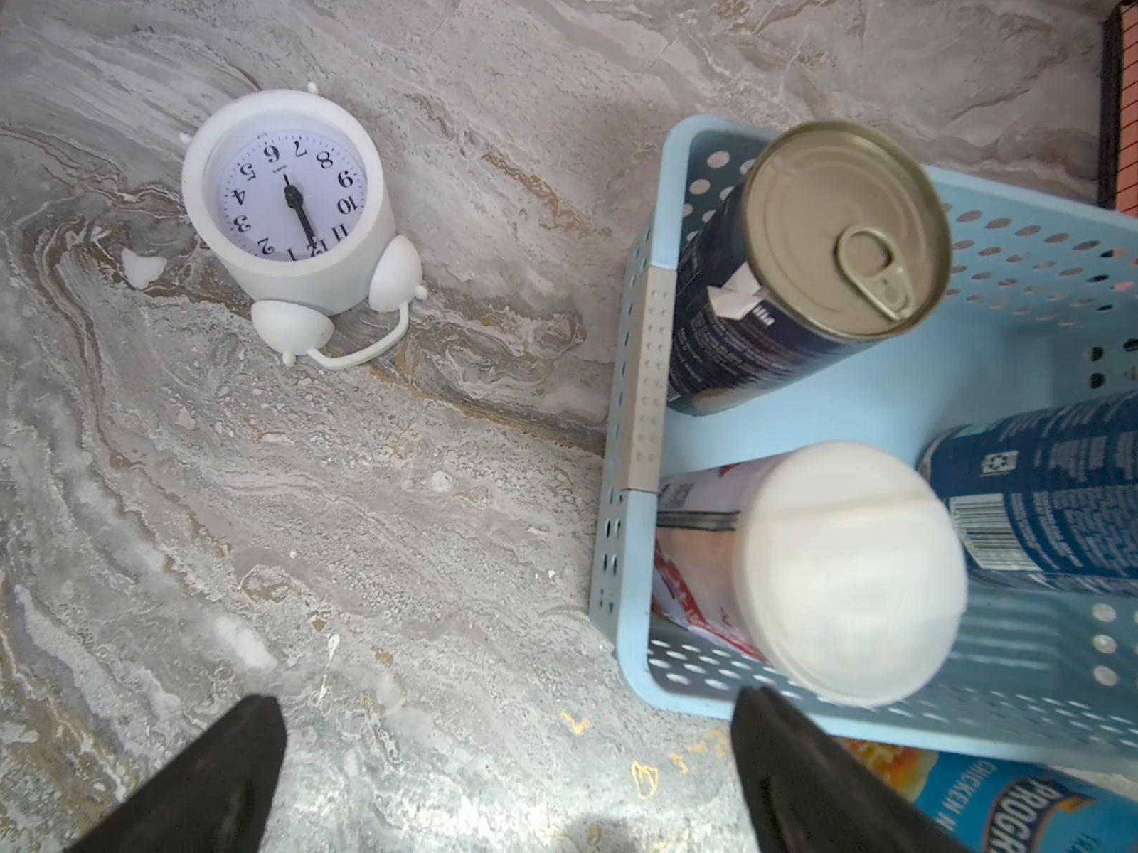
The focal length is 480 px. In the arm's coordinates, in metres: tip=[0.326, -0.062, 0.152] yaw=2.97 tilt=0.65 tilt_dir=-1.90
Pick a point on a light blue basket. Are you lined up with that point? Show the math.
Light blue basket: pixel (1072, 276)
Going straight down, the gripper lands at: (472, 599)
Offset right in the image ~ 0.287 m
Offset up in the image ~ 0.145 m
Image right, in the arm's axes = (cos(yaw), sin(yaw)) = (cos(2.97), sin(2.97)) = (-0.985, 0.171)
Image up, in the arm's axes = (-sin(yaw), cos(yaw)) = (-0.171, -0.985)
Move = offset right * image right + offset up * image up = 0.287 * (-0.985, 0.171) + 0.145 * (-0.171, -0.985) = (-0.307, -0.094) m
Goal = tip + move = (0.326, -0.062) + (-0.307, -0.094) = (0.019, -0.156) m
Length of the move = sqrt((-0.307)**2 + (-0.094)**2) = 0.321 m
Lined up (within 0.02 m)? 0.321 >= 0.02, so no
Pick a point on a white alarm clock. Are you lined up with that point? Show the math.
White alarm clock: pixel (285, 190)
Going straight down, the gripper lands at: (472, 599)
Offset right in the image ~ -0.089 m
Offset up in the image ~ 0.173 m
Image right, in the arm's axes = (cos(yaw), sin(yaw)) = (cos(2.97), sin(2.97)) = (-0.985, 0.171)
Image up, in the arm's axes = (-sin(yaw), cos(yaw)) = (-0.171, -0.985)
Move = offset right * image right + offset up * image up = -0.089 * (-0.985, 0.171) + 0.173 * (-0.171, -0.985) = (0.058, -0.186) m
Goal = tip + move = (0.326, -0.062) + (0.058, -0.186) = (0.384, -0.248) m
Length of the move = sqrt(0.058**2 + (-0.186)**2) = 0.195 m
Lined up (within 0.02 m)? 0.195 >= 0.02, so no
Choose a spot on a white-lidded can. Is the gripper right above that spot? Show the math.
White-lidded can: pixel (806, 555)
Going straight down, the gripper lands at: (472, 599)
Offset right in the image ~ 0.081 m
Offset up in the image ~ 0.026 m
Image right, in the arm's axes = (cos(yaw), sin(yaw)) = (cos(2.97), sin(2.97)) = (-0.985, 0.171)
Image up, in the arm's axes = (-sin(yaw), cos(yaw)) = (-0.171, -0.985)
Move = offset right * image right + offset up * image up = 0.081 * (-0.985, 0.171) + 0.026 * (-0.171, -0.985) = (-0.084, -0.012) m
Goal = tip + move = (0.326, -0.062) + (-0.084, -0.012) = (0.242, -0.074) m
Length of the move = sqrt((-0.084)**2 + (-0.012)**2) = 0.085 m
Lined up (within 0.02 m)? 0.085 >= 0.02, so no
